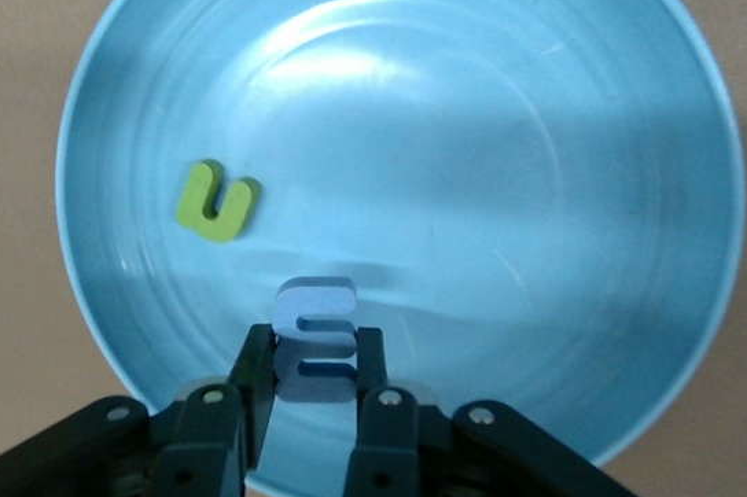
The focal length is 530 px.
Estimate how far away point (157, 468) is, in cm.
8.7
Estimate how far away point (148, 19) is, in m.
0.160
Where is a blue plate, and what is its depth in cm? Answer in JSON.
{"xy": [473, 105], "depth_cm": 16.6}
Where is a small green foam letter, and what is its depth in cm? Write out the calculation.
Pixel: (220, 225)
Edges: (185, 187), (248, 218)
Size in the image = √((248 - 185)² + (218 - 187)²) = 70 px
True size ≈ 2.3 cm
Distance = focal length × true size / size in the image = 530 × 2.3 / 70 = 17.4 cm
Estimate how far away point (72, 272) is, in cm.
16.9
